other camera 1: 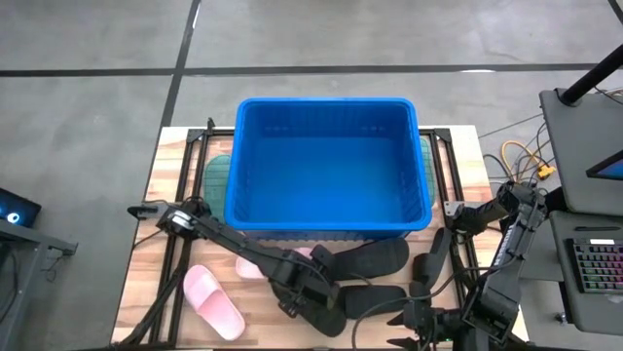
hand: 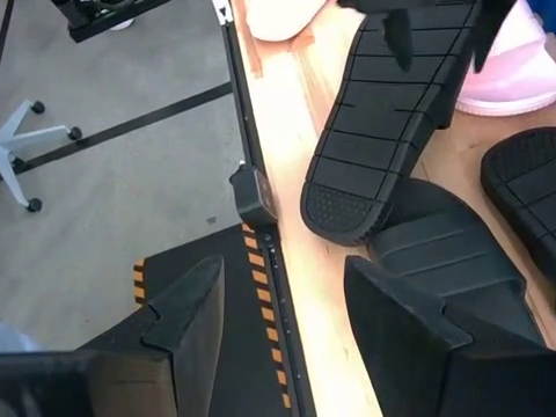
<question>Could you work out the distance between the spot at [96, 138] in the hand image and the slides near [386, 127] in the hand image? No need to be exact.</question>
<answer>1714mm</answer>
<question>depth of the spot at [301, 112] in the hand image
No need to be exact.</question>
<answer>439mm</answer>
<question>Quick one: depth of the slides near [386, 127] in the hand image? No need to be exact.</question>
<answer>319mm</answer>
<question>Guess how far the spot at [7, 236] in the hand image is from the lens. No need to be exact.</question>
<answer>1616mm</answer>
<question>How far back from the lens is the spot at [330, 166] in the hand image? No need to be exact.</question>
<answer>339mm</answer>
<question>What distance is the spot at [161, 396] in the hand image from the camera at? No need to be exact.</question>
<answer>52mm</answer>
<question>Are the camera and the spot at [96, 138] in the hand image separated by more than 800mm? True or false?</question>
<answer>true</answer>
